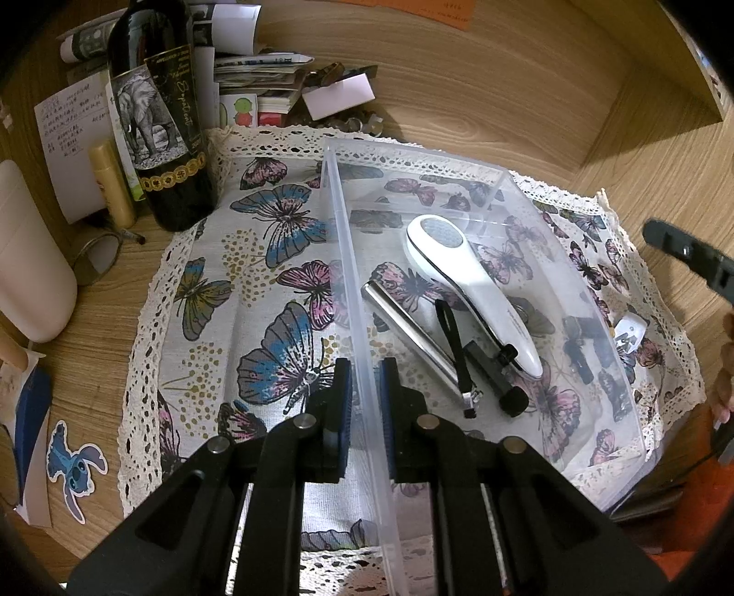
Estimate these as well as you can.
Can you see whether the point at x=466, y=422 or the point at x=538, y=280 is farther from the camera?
the point at x=538, y=280
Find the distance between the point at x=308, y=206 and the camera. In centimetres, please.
23.9 centimeters
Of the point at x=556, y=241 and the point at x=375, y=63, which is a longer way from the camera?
the point at x=375, y=63
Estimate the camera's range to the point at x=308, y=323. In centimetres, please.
17.6 centimeters
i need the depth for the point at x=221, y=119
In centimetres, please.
20.4 centimeters
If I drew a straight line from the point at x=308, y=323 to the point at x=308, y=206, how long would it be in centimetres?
11.7 centimeters
